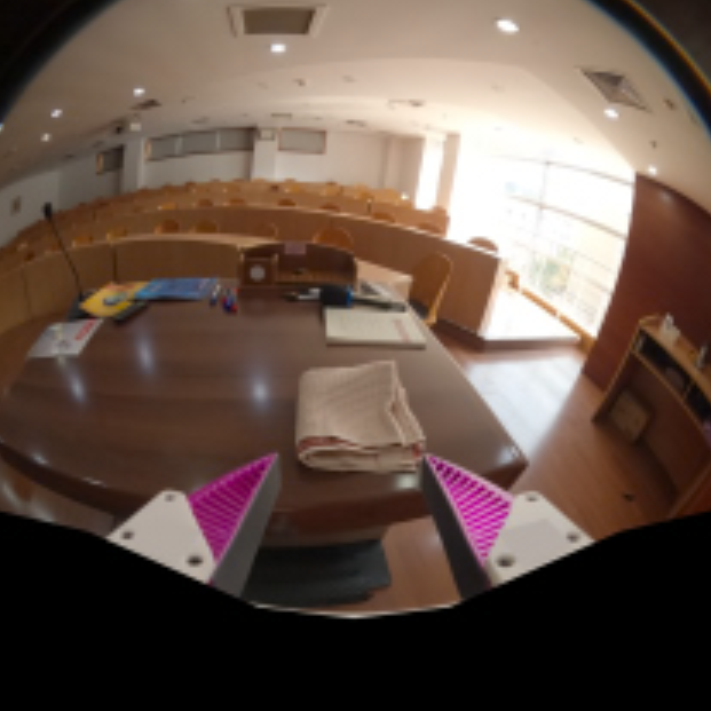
**Taking 2 meters as the threshold, is the surface at <382, 224> beyond it from the camera? (Y/N)**
Y.

**From where the camera sits, does the surface at <310, 218> lie nearer than the surface at <382, 118>? (Y/N)**
Y.

**Tell me the distance from the viewpoint to the surface at <211, 221>. A rough figure will do.**
2.9 meters.

